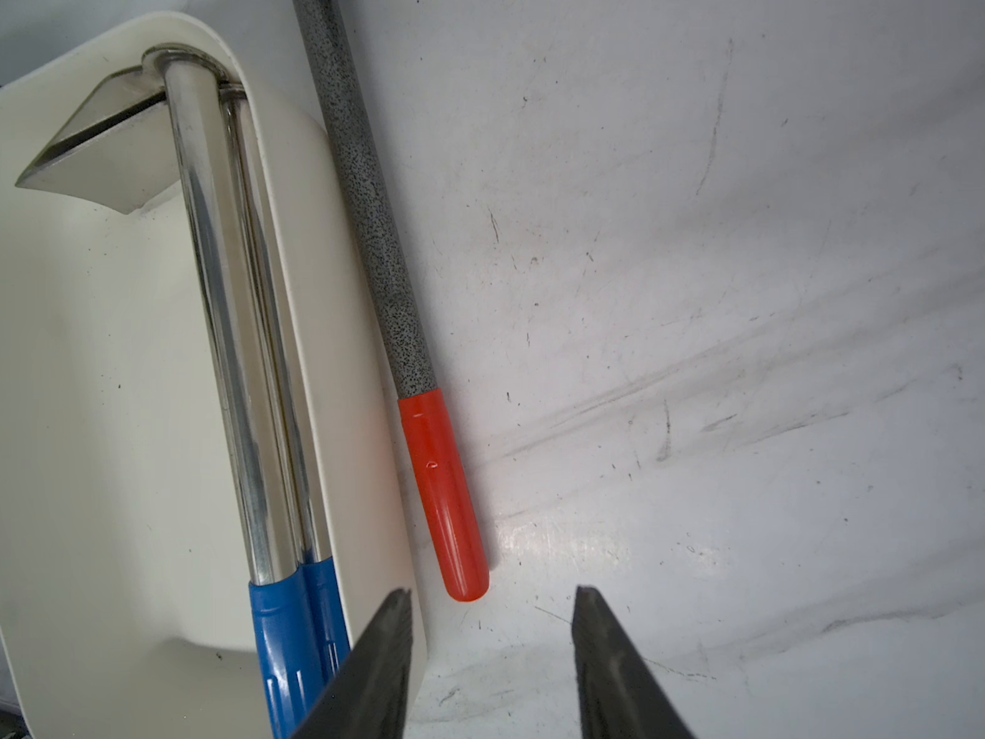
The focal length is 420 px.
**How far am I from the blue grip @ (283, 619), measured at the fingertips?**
0.166 m.

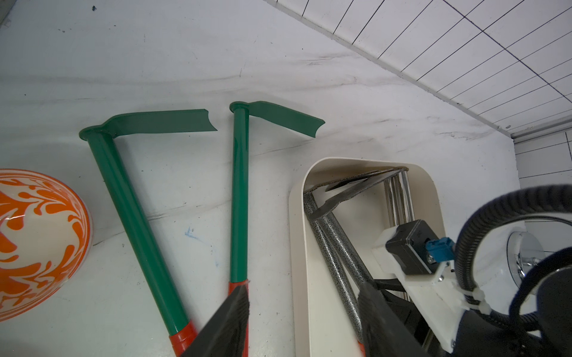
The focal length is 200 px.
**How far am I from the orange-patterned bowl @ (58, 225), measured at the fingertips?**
0.266 m.

